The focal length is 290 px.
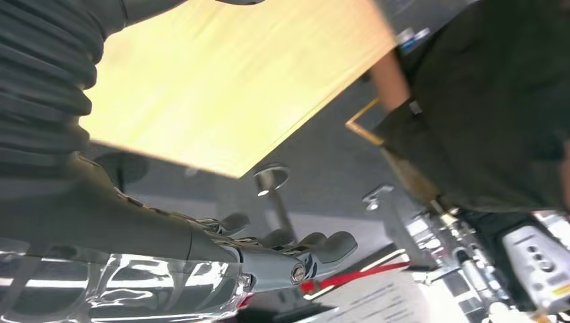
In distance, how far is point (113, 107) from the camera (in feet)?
1.202

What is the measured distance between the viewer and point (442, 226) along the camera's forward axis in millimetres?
1252

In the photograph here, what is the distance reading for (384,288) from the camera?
2.862 meters

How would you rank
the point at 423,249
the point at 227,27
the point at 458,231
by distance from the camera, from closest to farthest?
the point at 227,27, the point at 458,231, the point at 423,249

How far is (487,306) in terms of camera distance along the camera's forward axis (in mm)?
1095

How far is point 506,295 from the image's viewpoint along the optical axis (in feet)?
3.449

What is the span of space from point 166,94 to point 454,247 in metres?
1.277

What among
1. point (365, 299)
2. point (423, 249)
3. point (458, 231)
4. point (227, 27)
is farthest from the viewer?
point (365, 299)

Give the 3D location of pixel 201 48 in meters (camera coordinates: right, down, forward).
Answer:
(-0.101, -0.141, 0.350)

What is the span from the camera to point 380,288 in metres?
2.872

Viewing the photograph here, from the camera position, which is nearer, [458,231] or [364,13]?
[364,13]

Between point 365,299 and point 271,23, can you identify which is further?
point 365,299

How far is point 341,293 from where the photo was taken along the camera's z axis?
9.703 ft

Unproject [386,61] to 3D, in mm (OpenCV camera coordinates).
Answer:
(235, -237, 659)

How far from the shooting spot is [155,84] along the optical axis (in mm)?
364

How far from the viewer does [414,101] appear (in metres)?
0.633

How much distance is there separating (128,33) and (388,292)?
3.128 metres

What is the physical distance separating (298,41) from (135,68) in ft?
0.690

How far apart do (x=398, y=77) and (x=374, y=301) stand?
275.8 centimetres

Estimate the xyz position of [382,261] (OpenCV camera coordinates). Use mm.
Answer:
(1041, 1021, 3065)

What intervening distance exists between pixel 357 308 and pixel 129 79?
308.7 cm

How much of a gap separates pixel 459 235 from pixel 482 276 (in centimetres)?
16.7
